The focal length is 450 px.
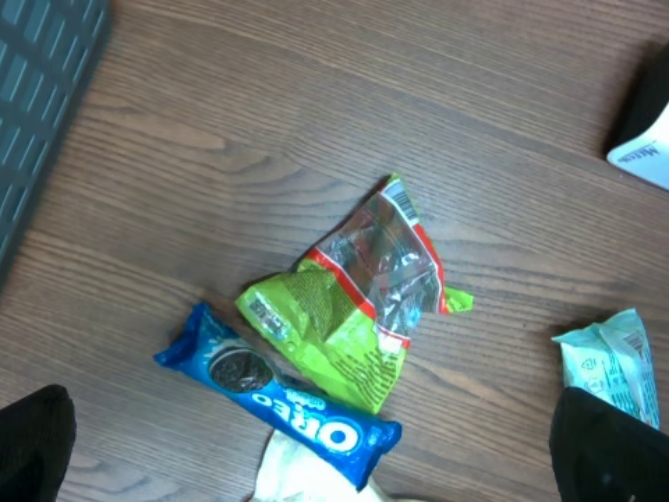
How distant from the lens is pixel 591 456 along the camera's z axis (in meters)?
0.081

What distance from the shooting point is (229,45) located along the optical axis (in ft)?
1.220

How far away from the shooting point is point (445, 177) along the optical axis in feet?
1.292

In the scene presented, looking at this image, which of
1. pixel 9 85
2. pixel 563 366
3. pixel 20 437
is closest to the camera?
pixel 20 437

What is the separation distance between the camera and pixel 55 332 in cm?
35.4

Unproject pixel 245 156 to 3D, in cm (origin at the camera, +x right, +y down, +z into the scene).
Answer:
(-7.4, -7.8, 37.3)

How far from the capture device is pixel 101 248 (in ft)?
1.176

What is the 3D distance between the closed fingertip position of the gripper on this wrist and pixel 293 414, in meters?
0.263

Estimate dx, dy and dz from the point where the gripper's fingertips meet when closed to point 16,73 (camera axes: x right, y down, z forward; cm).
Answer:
(-17.2, -13.4, 14.6)

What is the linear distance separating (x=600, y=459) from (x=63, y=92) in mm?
359

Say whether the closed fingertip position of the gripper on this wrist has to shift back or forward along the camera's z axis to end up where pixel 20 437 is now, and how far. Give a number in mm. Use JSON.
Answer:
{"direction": "back", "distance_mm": 21}

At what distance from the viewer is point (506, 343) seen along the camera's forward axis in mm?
400

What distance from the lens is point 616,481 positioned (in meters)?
0.075

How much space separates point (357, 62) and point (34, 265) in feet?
1.038

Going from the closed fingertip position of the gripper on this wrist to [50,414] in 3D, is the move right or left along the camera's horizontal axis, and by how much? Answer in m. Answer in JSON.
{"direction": "left", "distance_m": 0.047}

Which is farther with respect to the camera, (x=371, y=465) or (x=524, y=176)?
(x=524, y=176)

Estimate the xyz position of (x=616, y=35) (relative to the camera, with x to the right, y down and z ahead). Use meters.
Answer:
(0.248, -0.190, 0.413)

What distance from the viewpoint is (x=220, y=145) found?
37.1 centimetres

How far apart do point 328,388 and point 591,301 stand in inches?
9.58

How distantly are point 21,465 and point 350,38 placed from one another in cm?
38.4

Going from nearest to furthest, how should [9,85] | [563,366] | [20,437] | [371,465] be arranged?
1. [20,437]
2. [9,85]
3. [371,465]
4. [563,366]

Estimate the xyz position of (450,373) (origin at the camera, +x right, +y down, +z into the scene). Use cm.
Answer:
(9.9, 10.4, 39.4)

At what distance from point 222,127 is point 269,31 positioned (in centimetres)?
9.1

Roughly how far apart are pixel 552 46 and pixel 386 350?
0.987 feet

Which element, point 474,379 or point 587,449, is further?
point 474,379

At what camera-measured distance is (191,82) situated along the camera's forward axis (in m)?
0.368

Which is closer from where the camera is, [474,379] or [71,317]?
[71,317]
